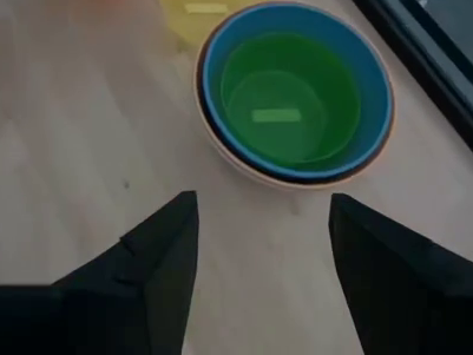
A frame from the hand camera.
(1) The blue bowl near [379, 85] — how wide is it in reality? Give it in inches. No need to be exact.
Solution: About 6 inches.
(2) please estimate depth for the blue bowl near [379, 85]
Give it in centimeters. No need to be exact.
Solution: About 31 centimeters.
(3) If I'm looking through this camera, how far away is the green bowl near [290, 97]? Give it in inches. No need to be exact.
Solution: About 14 inches.
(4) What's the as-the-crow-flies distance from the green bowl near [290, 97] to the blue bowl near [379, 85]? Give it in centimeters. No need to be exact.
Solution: About 8 centimeters.
